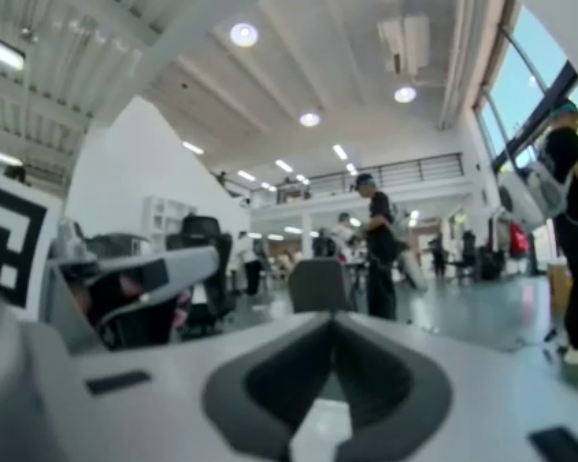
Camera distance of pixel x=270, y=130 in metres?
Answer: 7.69 metres.
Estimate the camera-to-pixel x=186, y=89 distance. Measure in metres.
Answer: 5.33 metres.
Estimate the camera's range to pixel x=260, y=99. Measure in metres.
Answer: 6.14 metres.
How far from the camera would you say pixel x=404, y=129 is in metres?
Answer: 5.45 metres.
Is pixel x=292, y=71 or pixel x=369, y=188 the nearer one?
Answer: Pixel x=369, y=188.
